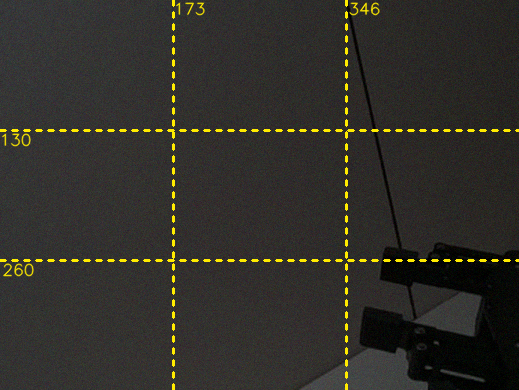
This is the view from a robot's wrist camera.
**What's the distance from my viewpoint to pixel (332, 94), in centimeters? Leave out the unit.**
55.1

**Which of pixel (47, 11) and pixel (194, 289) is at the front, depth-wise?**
pixel (47, 11)

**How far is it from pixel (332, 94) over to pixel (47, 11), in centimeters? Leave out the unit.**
26.5

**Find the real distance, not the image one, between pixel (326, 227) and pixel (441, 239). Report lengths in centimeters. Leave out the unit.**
16.4

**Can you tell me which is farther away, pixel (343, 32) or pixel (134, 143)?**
pixel (343, 32)

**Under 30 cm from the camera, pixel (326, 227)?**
No.

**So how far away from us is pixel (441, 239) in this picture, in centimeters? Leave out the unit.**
63.6

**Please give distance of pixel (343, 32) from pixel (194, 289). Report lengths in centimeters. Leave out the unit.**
29.1

